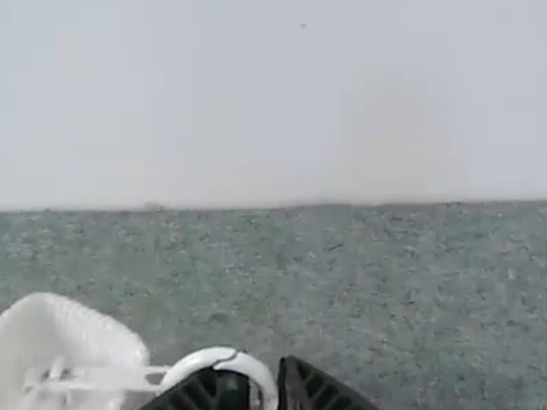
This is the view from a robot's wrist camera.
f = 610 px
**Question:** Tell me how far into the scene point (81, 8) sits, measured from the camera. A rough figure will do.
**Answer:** 13in.

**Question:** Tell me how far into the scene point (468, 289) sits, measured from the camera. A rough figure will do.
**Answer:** 15in.

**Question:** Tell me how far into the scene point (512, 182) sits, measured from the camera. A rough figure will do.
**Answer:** 17in.

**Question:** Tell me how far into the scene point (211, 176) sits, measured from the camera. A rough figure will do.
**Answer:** 16in.

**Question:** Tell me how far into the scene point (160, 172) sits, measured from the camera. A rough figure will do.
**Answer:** 16in.

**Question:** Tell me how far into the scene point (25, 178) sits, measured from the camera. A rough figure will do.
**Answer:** 16in.

